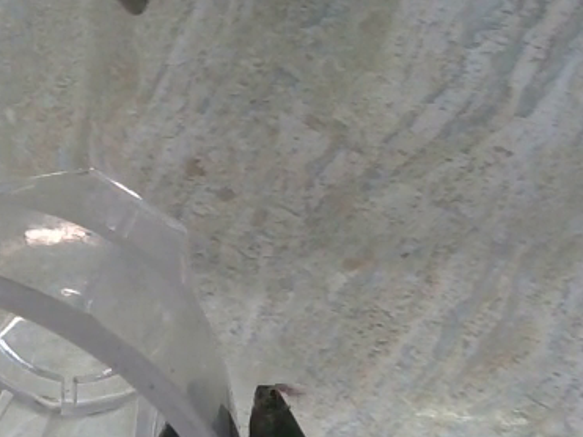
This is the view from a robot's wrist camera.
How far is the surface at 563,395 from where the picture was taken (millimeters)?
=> Around 194 millimeters
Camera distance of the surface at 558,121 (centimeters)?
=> Around 19.6 centimeters
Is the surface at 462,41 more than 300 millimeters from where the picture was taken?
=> No
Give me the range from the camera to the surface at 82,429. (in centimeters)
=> Around 15.2 centimeters
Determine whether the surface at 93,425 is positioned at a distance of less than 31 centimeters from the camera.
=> Yes
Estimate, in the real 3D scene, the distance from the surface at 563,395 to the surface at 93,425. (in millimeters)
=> Around 137 millimeters
